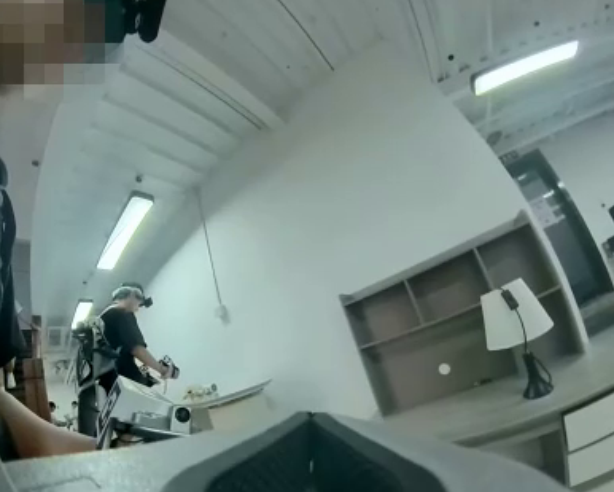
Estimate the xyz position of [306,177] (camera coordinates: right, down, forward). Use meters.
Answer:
(-0.005, -0.421, 1.477)

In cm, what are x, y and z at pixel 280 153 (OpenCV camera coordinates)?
(-18.1, -64.3, 165.1)

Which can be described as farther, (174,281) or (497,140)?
(497,140)

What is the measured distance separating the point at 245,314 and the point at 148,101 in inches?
61.31

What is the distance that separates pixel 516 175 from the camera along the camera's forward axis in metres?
2.790

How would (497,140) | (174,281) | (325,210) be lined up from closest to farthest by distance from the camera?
1. (325,210)
2. (174,281)
3. (497,140)

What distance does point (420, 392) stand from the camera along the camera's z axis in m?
0.855

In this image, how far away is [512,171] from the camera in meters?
2.756

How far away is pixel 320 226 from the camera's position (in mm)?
1342

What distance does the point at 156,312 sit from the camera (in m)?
2.190

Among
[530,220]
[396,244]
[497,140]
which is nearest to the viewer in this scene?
[530,220]

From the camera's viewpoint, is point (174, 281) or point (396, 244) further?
point (174, 281)

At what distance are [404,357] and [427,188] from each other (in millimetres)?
793

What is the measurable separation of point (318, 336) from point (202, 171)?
1.743 meters

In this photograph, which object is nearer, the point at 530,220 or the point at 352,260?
the point at 530,220

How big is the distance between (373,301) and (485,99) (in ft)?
7.751

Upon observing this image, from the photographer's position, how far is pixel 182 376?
177.7 centimetres

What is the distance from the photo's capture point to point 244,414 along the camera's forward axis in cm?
113.9

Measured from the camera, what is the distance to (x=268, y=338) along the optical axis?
1.365m

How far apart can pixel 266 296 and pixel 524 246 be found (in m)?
1.353

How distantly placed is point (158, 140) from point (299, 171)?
111.0 cm

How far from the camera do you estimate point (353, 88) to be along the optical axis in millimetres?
1451

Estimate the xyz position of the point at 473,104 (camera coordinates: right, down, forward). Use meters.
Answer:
(1.546, -1.413, 1.915)
